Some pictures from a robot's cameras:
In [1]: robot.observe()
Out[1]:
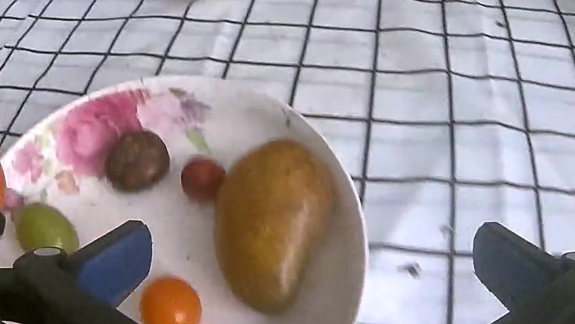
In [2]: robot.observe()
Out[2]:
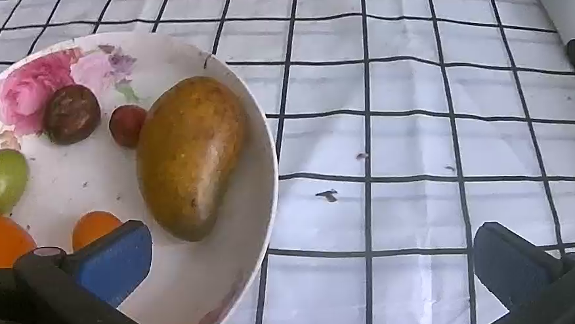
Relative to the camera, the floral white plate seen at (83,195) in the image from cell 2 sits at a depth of 9.0 inches.
